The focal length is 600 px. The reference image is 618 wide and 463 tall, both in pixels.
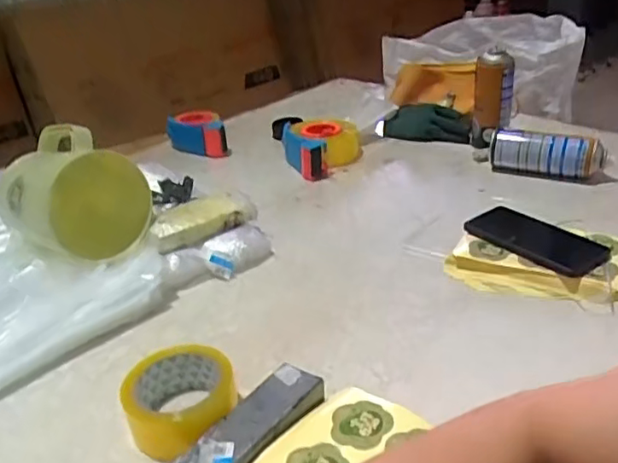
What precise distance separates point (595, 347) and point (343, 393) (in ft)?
0.939

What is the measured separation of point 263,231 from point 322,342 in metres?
0.271

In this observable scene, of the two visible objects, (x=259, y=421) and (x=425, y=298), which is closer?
(x=259, y=421)

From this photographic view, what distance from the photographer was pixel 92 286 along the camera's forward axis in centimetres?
72.2

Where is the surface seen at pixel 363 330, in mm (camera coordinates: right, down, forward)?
(61, 111, 676)

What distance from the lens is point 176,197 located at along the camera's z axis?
92.6cm

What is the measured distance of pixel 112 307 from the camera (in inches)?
28.35

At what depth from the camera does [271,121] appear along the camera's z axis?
130.1 cm

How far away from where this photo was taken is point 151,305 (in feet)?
2.457

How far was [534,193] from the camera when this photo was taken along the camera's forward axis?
38.06 inches

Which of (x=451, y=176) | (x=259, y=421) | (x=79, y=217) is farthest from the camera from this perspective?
(x=451, y=176)

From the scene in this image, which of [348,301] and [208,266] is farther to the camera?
[208,266]

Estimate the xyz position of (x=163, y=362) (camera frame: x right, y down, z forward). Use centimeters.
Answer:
(-14.3, 13.0, 59.6)

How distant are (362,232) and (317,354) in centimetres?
29.7

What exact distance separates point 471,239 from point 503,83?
0.354 metres

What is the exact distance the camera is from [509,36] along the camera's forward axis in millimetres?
1359

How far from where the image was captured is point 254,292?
76.9cm

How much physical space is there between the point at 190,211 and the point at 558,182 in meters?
0.576

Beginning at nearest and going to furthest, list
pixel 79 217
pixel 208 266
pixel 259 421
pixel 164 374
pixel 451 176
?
pixel 259 421, pixel 164 374, pixel 208 266, pixel 79 217, pixel 451 176

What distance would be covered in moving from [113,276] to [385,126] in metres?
0.691

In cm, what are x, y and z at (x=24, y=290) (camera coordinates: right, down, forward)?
(-32.0, 6.6, 68.4)

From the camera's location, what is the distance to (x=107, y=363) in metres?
0.676

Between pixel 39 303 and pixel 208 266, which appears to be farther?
pixel 208 266
